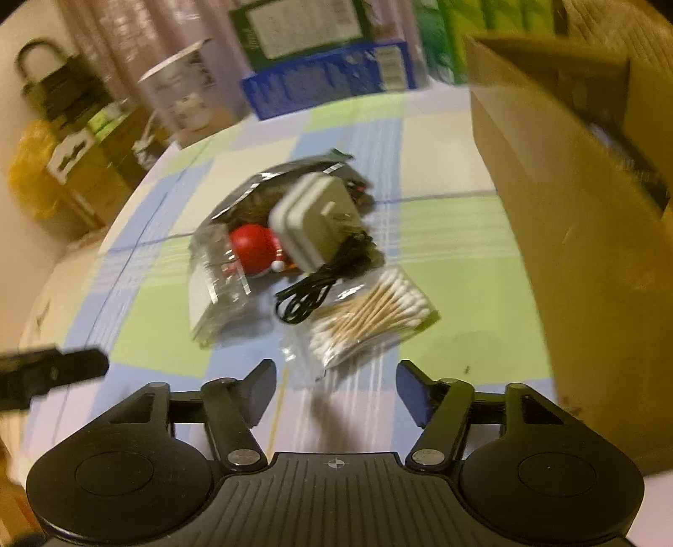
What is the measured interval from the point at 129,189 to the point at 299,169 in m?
1.079

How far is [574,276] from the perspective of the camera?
118mm

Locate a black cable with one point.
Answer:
(309, 297)

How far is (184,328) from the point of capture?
10.45 inches

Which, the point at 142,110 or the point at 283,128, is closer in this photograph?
the point at 283,128

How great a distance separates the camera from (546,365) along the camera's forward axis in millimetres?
160

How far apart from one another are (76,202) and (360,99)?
1.334m

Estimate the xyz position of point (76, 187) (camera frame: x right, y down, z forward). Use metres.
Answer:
(-1.072, -0.434, 0.926)

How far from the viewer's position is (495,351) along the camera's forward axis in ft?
0.582

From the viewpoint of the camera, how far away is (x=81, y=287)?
0.386 m

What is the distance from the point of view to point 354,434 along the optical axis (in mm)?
175

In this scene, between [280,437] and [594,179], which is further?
[280,437]

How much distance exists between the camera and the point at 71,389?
26.7 cm

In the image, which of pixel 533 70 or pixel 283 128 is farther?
pixel 283 128

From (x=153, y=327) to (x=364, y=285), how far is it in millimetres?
219

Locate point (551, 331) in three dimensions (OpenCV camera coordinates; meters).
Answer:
(0.130, 0.024, 0.157)

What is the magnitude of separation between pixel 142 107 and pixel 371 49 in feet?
4.046

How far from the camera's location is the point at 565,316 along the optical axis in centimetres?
13.4

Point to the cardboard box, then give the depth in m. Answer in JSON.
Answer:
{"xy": [589, 236], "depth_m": 0.096}
